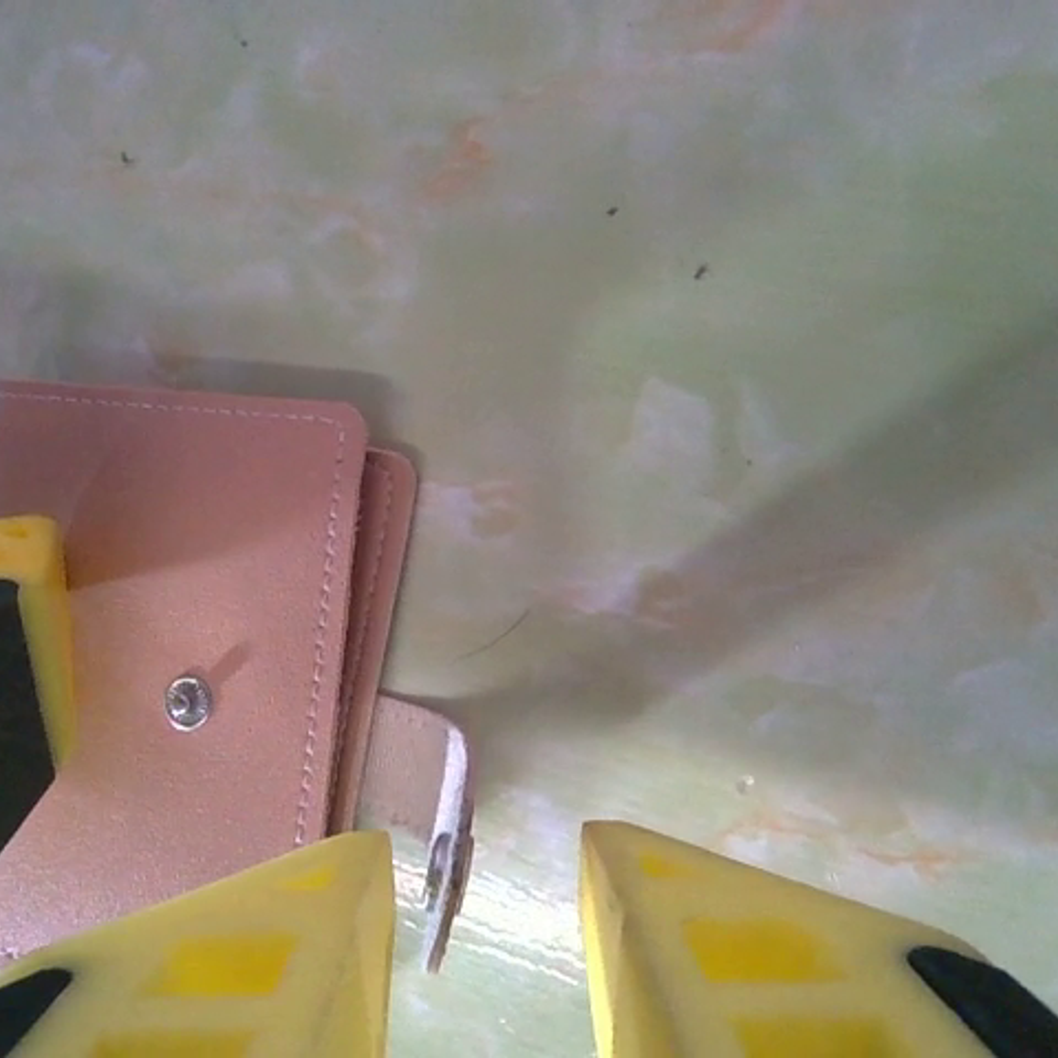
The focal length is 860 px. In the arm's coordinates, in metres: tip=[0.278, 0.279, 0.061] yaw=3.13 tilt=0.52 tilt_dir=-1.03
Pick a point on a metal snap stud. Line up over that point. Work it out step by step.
Metal snap stud: pixel (190, 695)
Where the gripper would land: (569, 752)
Offset right in the picture: about -0.064 m
Offset up in the picture: about 0.009 m
Picture right, in the arm's axes = (cos(yaw), sin(yaw)) = (cos(3.13), sin(3.13)) = (-1.000, 0.012)
Picture up, in the arm's axes = (-sin(yaw), cos(yaw)) = (-0.012, -1.000)
Move = offset right * picture right + offset up * picture up = -0.064 * (-1.000, 0.012) + 0.009 * (-0.012, -1.000) = (0.064, -0.010) m
New position = tip + move = (0.278, 0.279) + (0.064, -0.010) = (0.342, 0.269) m
Length of the move = sqrt(0.064^2 + (-0.010)^2) = 0.065 m
Already lined up (within 0.02 m)? 0.065 >= 0.02, so no
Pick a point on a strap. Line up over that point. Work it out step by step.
Strap: pixel (415, 783)
Where the gripper would land: (569, 752)
Offset right in the picture: about -0.026 m
Offset up in the picture: about -0.006 m
Picture right, in the arm's axes = (cos(yaw), sin(yaw)) = (cos(3.13), sin(3.13)) = (-1.000, 0.012)
Picture up, in the arm's axes = (-sin(yaw), cos(yaw)) = (-0.012, -1.000)
Move = offset right * picture right + offset up * picture up = -0.026 * (-1.000, 0.012) + (-0.006) * (-0.012, -1.000) = (0.026, 0.006) m
New position = tip + move = (0.278, 0.279) + (0.026, 0.006) = (0.304, 0.285) m
Length of the move = sqrt(0.026^2 + 0.006^2) = 0.027 m
Already lined up (within 0.02 m)? 0.027 >= 0.02, so no
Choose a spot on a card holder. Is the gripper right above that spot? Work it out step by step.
Card holder: pixel (234, 527)
Where the gripper would land: (569, 752)
Offset right in the picture: about -0.055 m
Offset up in the picture: about 0.038 m
Picture right, in the arm's axes = (cos(yaw), sin(yaw)) = (cos(3.13), sin(3.13)) = (-1.000, 0.012)
Picture up, in the arm's axes = (-sin(yaw), cos(yaw)) = (-0.012, -1.000)
Move = offset right * picture right + offset up * picture up = -0.055 * (-1.000, 0.012) + 0.038 * (-0.012, -1.000) = (0.055, -0.039) m
New position = tip + move = (0.278, 0.279) + (0.055, -0.039) = (0.333, 0.240) m
Length of the move = sqrt(0.055^2 + (-0.039)^2) = 0.067 m
Lined up (within 0.02 m)? 0.067 >= 0.02, so no
